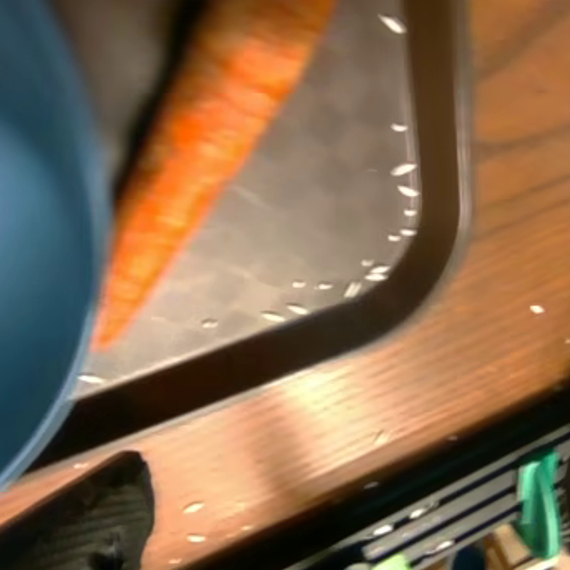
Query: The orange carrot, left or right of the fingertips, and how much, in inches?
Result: left 0.8 inches
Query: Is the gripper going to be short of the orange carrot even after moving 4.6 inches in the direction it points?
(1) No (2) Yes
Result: 1
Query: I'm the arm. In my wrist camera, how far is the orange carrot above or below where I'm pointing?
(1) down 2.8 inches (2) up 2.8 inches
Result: 2
